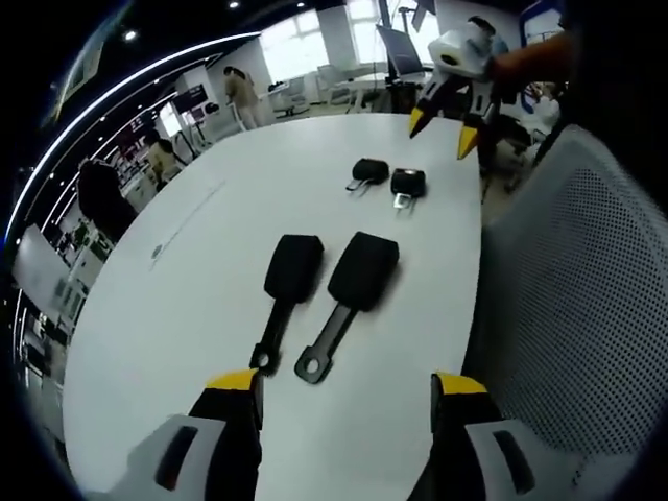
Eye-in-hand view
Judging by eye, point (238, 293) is 26 centimeters from the camera.
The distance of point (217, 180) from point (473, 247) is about 60 centimeters.
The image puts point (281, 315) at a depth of 22 centimeters.
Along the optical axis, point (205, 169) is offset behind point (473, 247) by 36 centimeters.
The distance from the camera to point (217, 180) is 50 centimeters.
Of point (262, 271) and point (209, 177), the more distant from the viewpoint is point (209, 177).
